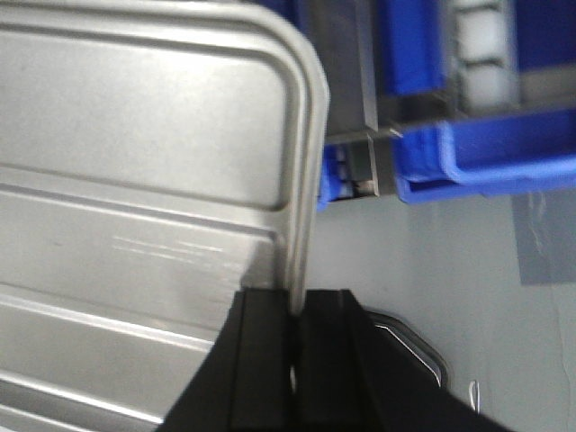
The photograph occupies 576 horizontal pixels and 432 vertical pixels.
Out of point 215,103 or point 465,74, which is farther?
point 465,74

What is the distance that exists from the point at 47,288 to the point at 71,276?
0.041 feet

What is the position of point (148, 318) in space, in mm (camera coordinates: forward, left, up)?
(149, 46, -39)

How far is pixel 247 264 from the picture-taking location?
0.434 feet

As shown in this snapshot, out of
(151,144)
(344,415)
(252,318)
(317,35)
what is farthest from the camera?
(317,35)

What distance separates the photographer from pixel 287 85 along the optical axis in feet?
0.40

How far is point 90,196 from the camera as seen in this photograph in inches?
5.65

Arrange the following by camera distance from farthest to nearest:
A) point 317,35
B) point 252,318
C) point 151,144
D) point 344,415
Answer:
point 317,35 > point 151,144 > point 252,318 > point 344,415

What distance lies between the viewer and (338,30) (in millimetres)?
284

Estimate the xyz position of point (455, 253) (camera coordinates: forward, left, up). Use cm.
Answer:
(93.8, -35.3, -11.2)

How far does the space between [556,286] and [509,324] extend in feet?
0.50

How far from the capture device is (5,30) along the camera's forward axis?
129 mm

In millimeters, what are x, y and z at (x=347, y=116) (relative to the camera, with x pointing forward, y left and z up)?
(298, -40, 56)

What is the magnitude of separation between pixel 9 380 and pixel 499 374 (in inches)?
38.35

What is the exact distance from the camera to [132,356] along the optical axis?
155 millimetres

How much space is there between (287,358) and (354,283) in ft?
3.58

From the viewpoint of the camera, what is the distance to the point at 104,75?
0.13m

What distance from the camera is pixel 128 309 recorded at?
0.15 metres

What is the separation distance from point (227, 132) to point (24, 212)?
0.264ft

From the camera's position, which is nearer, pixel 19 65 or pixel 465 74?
pixel 19 65

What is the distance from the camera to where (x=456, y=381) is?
100.3 centimetres

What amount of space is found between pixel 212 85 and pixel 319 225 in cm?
113.5

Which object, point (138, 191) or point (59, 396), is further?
point (59, 396)
